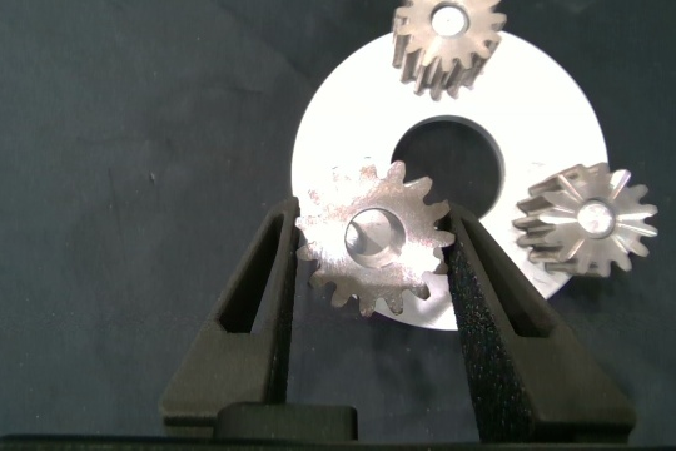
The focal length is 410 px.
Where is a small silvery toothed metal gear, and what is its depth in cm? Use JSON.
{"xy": [583, 227], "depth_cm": 14.6}
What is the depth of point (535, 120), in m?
0.18
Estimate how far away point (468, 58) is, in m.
0.15
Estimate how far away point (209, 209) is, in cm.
19.1
